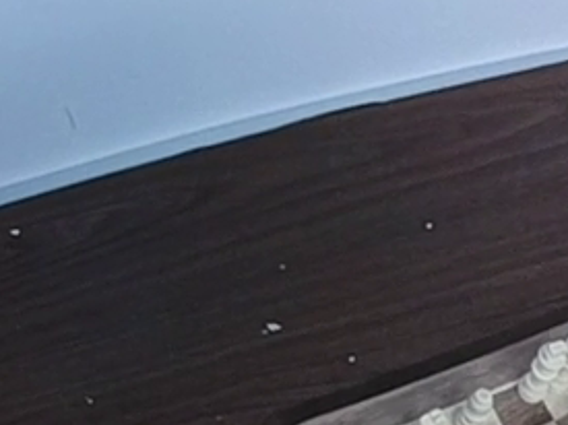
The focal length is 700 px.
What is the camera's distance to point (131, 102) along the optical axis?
539 millimetres

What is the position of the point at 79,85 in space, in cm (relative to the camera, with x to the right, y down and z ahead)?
(-15.6, -9.7, 51.0)

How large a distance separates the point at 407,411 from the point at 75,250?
0.264 m

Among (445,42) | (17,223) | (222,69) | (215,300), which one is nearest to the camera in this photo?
(215,300)

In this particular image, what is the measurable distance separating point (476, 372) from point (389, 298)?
0.281 feet

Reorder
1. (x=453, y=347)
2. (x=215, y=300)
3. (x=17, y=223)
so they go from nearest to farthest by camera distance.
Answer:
1. (x=453, y=347)
2. (x=215, y=300)
3. (x=17, y=223)

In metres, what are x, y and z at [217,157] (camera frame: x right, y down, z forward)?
(-0.052, -0.043, 0.548)

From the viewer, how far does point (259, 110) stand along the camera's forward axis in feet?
1.928

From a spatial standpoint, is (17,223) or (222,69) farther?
(222,69)

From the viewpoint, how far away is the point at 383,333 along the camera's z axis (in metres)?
0.442

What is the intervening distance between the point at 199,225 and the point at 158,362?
0.113 meters

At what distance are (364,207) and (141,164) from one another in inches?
7.09

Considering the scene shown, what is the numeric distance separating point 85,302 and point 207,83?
20.1 centimetres

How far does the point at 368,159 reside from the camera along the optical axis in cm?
54.2

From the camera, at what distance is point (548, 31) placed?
0.632 metres

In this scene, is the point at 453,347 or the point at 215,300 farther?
the point at 215,300

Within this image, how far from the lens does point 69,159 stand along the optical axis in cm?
55.9

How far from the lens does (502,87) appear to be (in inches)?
23.54

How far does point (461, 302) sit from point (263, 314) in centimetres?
13.3

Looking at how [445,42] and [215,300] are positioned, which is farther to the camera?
[445,42]

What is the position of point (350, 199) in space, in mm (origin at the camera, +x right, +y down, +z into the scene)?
(49, -10, 517)

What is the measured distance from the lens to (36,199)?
527 mm

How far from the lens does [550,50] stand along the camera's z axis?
2.087 feet
